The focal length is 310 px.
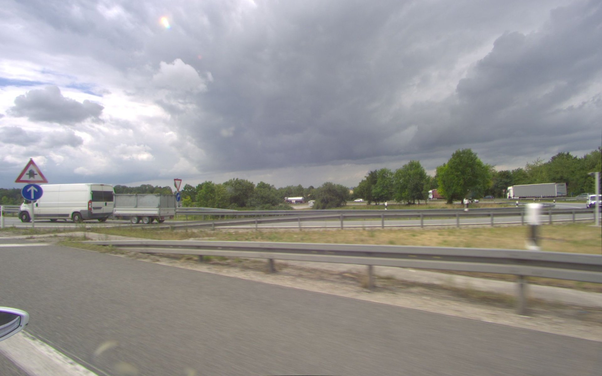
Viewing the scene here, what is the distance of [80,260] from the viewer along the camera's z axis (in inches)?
280

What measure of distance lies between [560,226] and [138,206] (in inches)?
914

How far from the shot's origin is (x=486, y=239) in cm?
1093

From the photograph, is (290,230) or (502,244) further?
(290,230)

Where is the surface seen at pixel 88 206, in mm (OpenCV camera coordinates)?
(-13175, 779, 19019)

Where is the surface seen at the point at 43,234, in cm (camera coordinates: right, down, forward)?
(-1053, 159, 1255)

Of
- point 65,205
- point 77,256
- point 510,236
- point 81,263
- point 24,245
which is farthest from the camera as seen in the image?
point 65,205

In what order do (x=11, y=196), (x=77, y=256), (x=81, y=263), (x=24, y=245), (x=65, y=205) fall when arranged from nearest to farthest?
(x=81, y=263), (x=77, y=256), (x=24, y=245), (x=11, y=196), (x=65, y=205)

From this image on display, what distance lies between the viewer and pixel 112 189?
20062 mm

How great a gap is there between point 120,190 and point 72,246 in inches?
503

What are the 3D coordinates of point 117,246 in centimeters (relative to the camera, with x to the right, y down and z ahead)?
(-519, 143, 868)

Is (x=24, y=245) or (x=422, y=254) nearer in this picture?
(x=422, y=254)

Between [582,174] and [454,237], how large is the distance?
300 feet

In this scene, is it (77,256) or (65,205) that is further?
(65,205)

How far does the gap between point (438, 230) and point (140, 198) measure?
54.9 feet

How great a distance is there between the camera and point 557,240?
1113 centimetres

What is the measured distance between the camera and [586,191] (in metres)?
74.3

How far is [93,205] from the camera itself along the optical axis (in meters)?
19.0

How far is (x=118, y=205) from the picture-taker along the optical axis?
67.1 ft

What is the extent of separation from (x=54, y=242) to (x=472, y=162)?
7165 centimetres

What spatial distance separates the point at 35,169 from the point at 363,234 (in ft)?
49.0

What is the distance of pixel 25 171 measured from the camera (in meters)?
13.7

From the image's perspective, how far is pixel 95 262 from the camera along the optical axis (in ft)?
22.7
